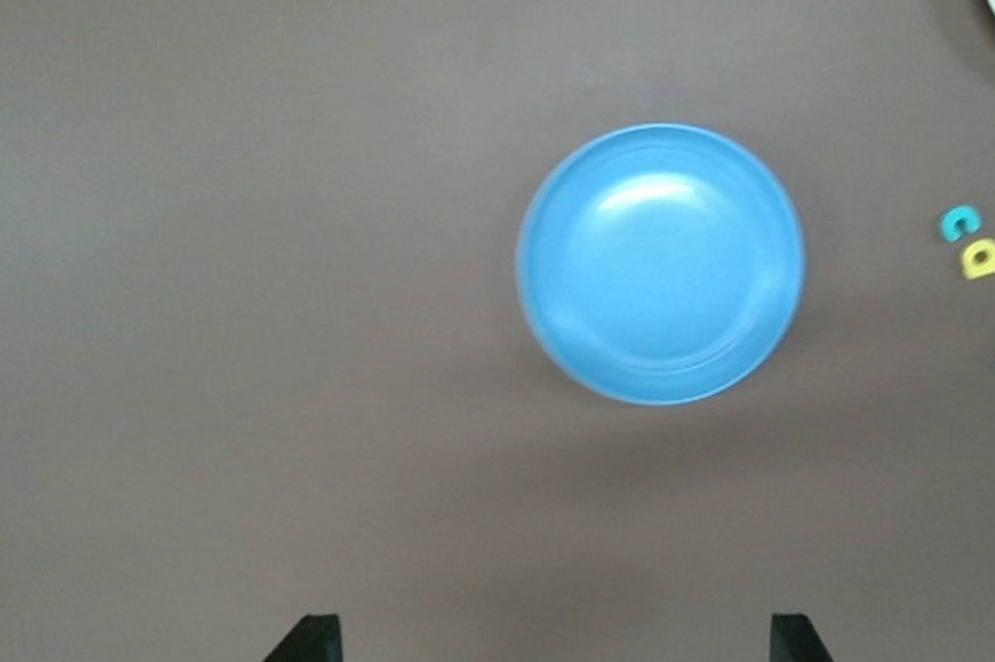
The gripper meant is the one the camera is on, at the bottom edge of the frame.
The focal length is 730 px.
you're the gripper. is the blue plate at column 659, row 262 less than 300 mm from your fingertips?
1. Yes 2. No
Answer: 2
